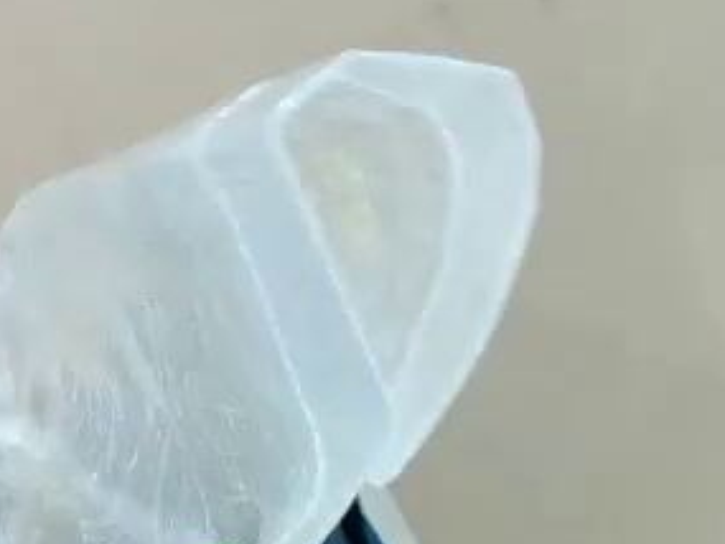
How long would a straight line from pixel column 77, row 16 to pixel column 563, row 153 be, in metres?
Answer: Around 0.242 m, point to point.
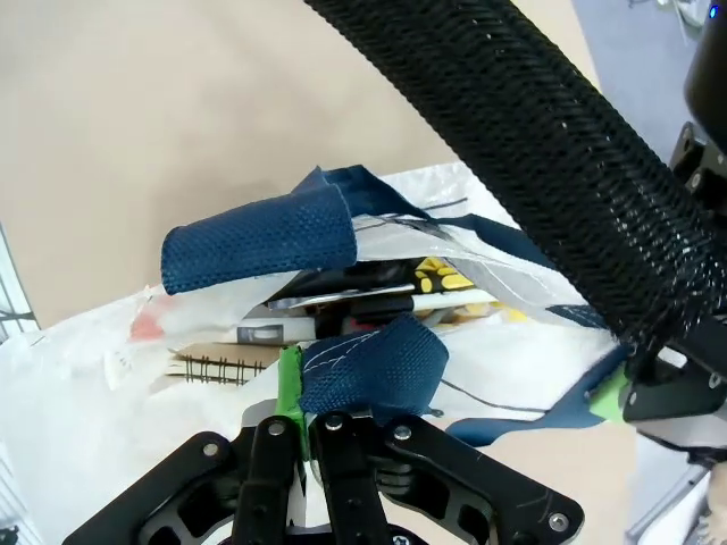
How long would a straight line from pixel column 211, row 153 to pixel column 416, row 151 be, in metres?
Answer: Around 0.167 m, point to point.
